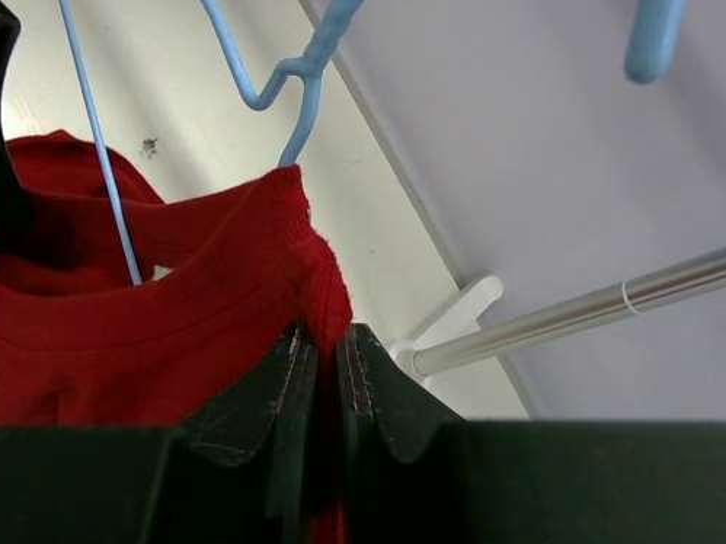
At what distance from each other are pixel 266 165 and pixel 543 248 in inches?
12.04

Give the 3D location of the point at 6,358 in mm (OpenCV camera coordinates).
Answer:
(-132, 32, 204)

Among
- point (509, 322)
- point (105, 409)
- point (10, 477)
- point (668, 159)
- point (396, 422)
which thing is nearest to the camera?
point (10, 477)

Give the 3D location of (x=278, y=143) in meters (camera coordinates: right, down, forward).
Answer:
(-0.084, -0.128, 0.564)

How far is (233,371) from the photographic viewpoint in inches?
6.37

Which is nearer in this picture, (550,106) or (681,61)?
(681,61)

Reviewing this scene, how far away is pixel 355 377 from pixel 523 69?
1.726ft

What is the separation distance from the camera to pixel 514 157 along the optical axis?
60.1 cm

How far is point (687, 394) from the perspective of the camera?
598 millimetres

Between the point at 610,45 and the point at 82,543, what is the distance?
0.568 metres

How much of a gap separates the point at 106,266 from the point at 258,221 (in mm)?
124

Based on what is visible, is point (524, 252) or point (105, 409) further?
point (524, 252)

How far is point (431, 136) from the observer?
0.650 m

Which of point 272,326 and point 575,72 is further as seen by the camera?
point 575,72

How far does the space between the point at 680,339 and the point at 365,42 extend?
45.4cm

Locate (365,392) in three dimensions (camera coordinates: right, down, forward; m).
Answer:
(0.000, 0.019, 0.094)

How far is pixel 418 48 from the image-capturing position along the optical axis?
0.613 metres

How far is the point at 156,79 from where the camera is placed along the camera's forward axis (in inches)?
19.58

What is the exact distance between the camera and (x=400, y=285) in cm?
61.5

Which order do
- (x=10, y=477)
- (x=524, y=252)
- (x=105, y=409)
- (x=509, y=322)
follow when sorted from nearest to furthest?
(x=10, y=477) < (x=105, y=409) < (x=509, y=322) < (x=524, y=252)

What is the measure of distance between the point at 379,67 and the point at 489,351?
359mm

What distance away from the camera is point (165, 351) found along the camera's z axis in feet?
0.575

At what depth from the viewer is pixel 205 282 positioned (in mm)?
161
